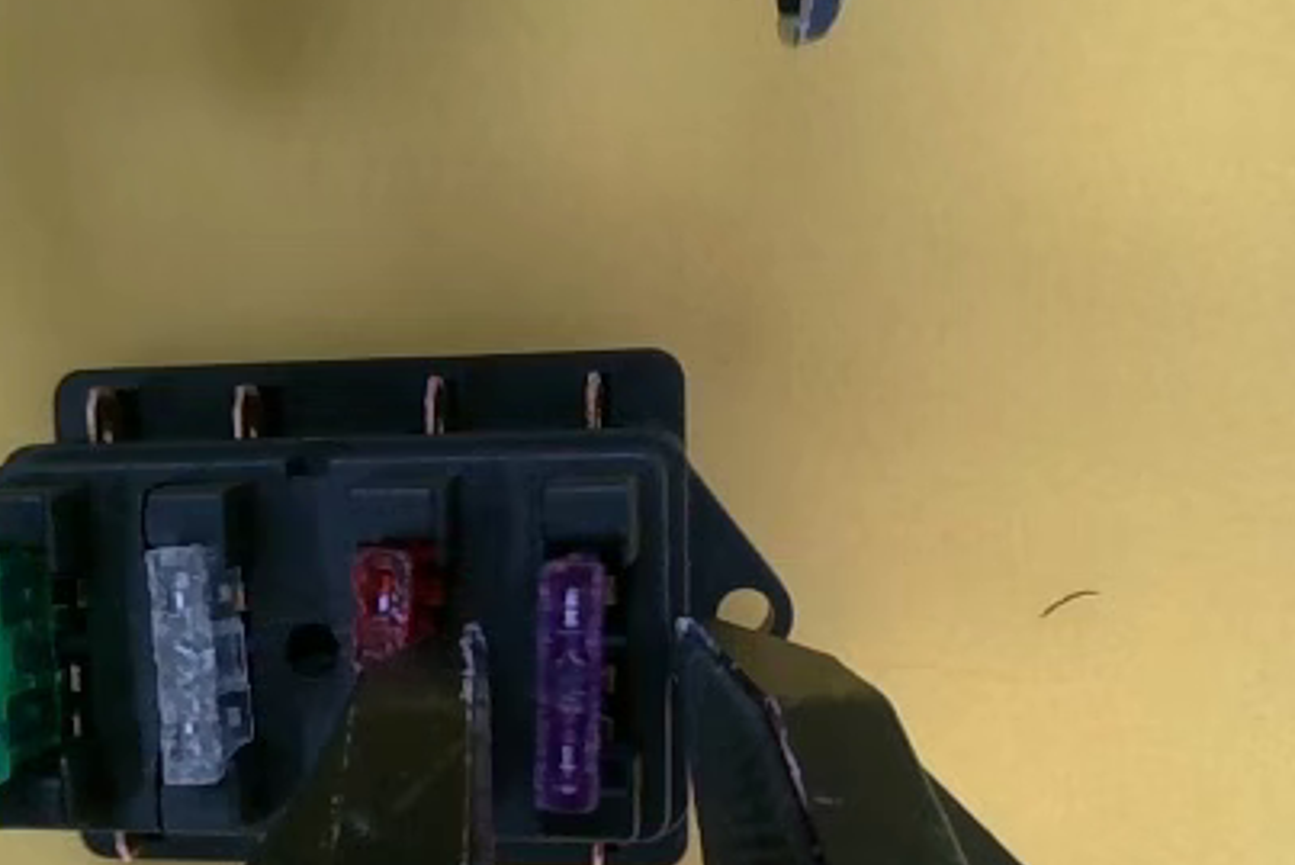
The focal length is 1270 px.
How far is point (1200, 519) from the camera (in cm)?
13.1
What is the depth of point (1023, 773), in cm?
13.2
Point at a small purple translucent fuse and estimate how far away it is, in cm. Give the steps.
Position in the image: (570, 583)
Opposite edges: (569, 812), (574, 558)
Size in the image = sqrt((574 - 569)**2 + (812 - 558)**2) = 254 px
True size ~ 2.2 cm
Distance from the camera = focal length * true size / size in the image = 1270 * 2.2 / 254 = 11.0 cm
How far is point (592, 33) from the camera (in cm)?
13.3
